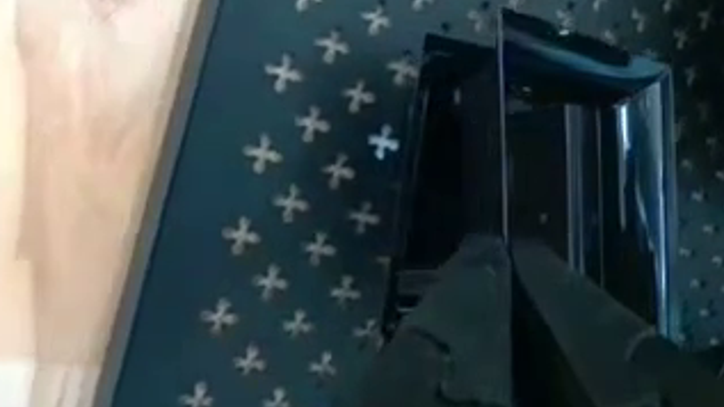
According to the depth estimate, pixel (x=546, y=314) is 3.1 inches from the camera.
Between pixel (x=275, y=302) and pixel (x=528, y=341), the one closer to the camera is pixel (x=528, y=341).
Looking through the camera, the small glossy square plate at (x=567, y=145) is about 5.5 inches away.
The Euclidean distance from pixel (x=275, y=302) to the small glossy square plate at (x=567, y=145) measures 2.5 inches.
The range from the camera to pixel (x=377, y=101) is 5.9 inches.
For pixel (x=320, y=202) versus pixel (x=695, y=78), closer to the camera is pixel (x=320, y=202).
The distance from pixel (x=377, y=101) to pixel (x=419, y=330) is 3.2 inches.
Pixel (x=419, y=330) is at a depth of 3.0 inches.
